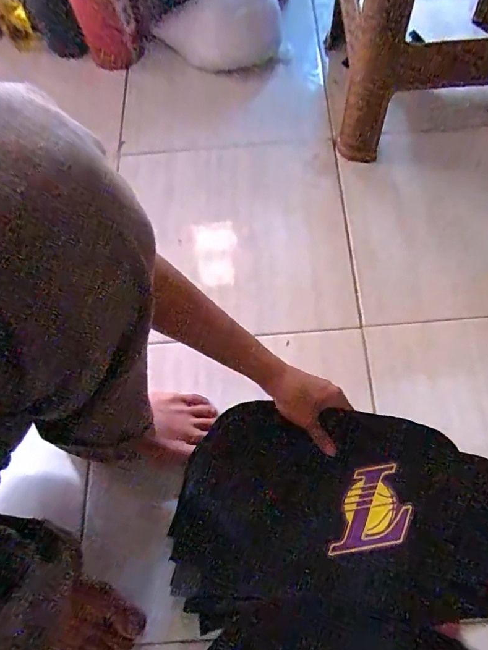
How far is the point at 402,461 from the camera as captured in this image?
0.50 metres

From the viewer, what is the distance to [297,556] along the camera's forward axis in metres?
0.48

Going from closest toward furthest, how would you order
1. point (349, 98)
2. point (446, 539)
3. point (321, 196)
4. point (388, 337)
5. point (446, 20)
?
point (446, 539), point (388, 337), point (321, 196), point (349, 98), point (446, 20)

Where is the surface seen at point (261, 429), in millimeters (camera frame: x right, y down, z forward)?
(23, 143, 541)

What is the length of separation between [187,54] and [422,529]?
1.05 metres

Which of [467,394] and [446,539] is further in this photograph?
[467,394]

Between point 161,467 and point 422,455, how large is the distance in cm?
33.9

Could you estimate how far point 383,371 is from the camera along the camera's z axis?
1.965 ft

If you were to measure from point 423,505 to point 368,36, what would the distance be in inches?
30.20

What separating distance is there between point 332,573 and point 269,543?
0.280ft

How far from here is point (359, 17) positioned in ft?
2.50

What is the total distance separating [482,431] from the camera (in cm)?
52.4

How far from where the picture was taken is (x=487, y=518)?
18.36 inches

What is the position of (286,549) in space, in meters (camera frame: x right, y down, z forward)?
(0.052, 0.285, 0.486)

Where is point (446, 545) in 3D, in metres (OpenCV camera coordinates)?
(0.248, 0.274, 0.461)

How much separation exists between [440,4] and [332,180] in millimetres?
545

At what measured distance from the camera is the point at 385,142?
0.89 metres

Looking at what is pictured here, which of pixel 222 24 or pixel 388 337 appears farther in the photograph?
pixel 222 24

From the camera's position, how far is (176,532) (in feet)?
1.68

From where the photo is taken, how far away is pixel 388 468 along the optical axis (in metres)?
0.50

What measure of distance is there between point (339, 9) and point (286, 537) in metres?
0.88

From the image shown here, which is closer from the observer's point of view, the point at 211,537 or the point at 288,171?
the point at 211,537

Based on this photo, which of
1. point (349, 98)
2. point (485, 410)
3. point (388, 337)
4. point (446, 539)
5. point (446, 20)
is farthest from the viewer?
point (446, 20)
